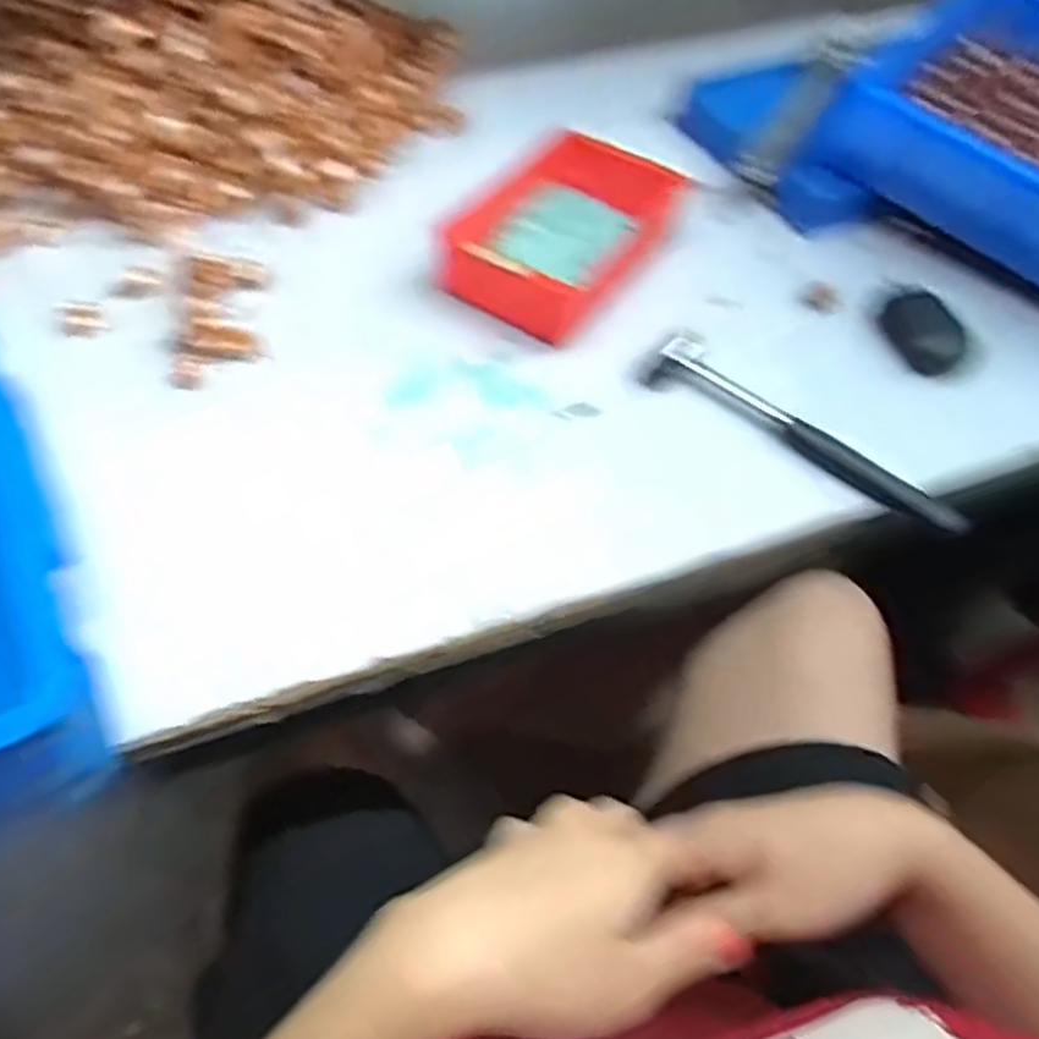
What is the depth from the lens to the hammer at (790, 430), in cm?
57.7
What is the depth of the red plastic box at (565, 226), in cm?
67.4
